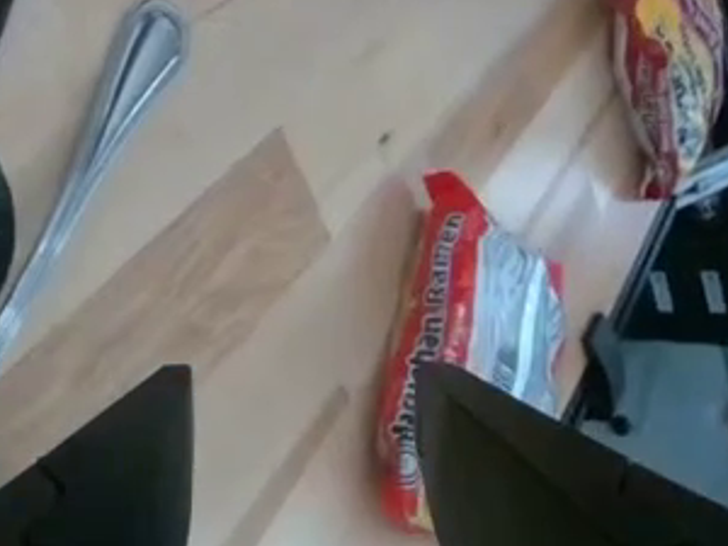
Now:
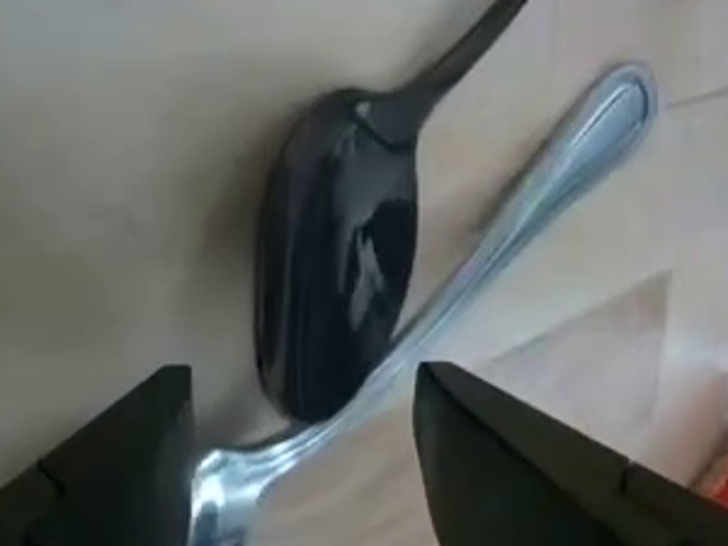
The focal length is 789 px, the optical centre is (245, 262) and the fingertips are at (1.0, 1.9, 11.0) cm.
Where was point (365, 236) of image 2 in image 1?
out of view
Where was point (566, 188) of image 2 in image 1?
[131, 110]
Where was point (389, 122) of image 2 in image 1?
out of view
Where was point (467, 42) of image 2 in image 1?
out of view
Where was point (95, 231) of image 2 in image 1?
out of view
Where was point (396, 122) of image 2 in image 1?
out of view
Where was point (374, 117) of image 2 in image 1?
out of view
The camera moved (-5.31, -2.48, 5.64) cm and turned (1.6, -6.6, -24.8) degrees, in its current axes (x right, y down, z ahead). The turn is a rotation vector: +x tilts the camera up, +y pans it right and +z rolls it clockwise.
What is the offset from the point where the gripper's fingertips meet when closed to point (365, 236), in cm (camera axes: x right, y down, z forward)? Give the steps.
Match in image 1: out of view, so can't triangulate
Depth by eye ≈ 11.2 cm
Right of the camera = (x - centre x) * depth / focal length = (365 - 245) * 11.2 / 789 = 1.7 cm
Down from the camera = (y - centre y) * depth / focal length = (236 - 262) * 11.2 / 789 = -0.4 cm
From the fingertips = (right, down, depth) - fingertips = (1.7, -0.4, 11.2) - (1.0, 1.9, 11.0) = (0.7, -2.3, 0.2) cm
Would closing now pinch that exact spot? no
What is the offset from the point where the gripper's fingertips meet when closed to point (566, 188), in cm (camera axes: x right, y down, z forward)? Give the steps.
Match in image 1: (131, 110)
Lens distortion: small
With the camera's turn undone = (131, 110) rotated by (-1.6, 6.6, 24.8) degrees = (289, 119)
Shift in x = 289 - 566 = -277 px
Pixels from centre = 289 - 245 = 44 px
Depth = (focal length * move right - pixels from centre * move ahead) / shift = (789 * (-5.31) - 44 * 5.64) / (-277) = (-4189.59 - 248.16) / (-277) = -4437.75 / (-277) = 16.0 cm
Right of the camera = (x - centre x) * depth / focal length = (566 - 245) * 16.0 / 789 = 6.5 cm
Down from the camera = (y - centre y) * depth / focal length = (188 - 262) * 16.0 / 789 = -1.5 cm
From the fingertips = (right, down, depth) - fingertips = (6.5, -1.5, 16.0) - (1.0, 1.9, 11.0) = (5.5, -3.4, 5.0) cm
Would closing now pinch that exact spot? no
